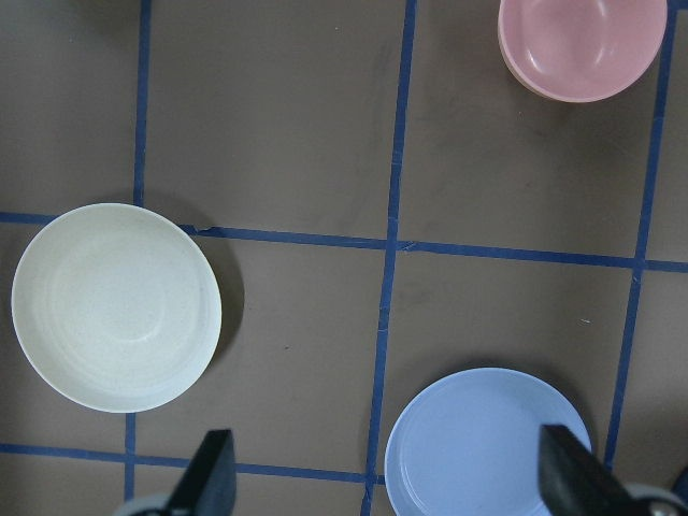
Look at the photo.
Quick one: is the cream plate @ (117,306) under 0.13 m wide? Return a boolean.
false
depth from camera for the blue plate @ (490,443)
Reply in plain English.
The camera's distance to the blue plate @ (490,443) comes out to 0.499 m.
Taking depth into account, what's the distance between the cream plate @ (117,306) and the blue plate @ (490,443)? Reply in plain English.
The straight-line distance between the cream plate @ (117,306) and the blue plate @ (490,443) is 0.393 m.
